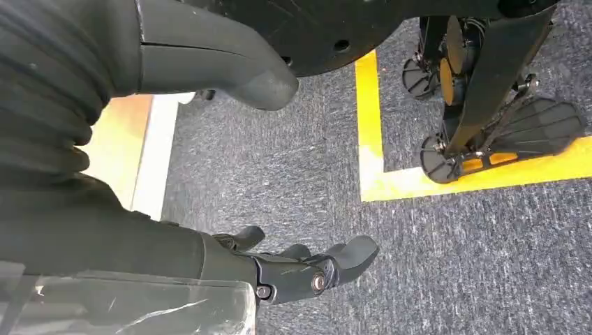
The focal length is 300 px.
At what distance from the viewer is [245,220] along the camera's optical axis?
852mm

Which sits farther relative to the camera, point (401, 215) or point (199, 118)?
point (199, 118)

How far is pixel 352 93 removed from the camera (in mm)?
691

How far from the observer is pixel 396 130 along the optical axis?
606mm

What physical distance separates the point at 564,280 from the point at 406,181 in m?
0.261

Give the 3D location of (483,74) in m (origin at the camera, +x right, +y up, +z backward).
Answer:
(0.173, 0.088, -0.277)

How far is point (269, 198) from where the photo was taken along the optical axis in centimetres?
80.7

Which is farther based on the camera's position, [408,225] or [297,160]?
[297,160]

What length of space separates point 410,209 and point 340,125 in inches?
9.83

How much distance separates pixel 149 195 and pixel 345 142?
36.01 inches

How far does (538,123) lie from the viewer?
0.434m

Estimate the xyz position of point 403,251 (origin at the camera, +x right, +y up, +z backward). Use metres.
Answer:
(0.198, -0.151, -0.553)

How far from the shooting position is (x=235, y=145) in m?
0.941

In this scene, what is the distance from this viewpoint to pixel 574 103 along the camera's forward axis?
1.404 feet

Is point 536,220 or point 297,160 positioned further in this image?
point 297,160

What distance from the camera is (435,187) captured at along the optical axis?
53.7cm

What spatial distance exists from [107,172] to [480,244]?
1.238 meters

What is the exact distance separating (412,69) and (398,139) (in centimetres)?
13.9

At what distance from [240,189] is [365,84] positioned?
0.458 metres

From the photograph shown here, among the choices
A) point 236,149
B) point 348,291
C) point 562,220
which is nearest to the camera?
point 562,220

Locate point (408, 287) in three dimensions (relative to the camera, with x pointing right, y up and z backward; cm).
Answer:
(20.0, -21.2, -53.7)

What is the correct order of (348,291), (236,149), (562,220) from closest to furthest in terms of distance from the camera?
(562,220)
(348,291)
(236,149)

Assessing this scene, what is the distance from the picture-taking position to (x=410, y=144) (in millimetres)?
580
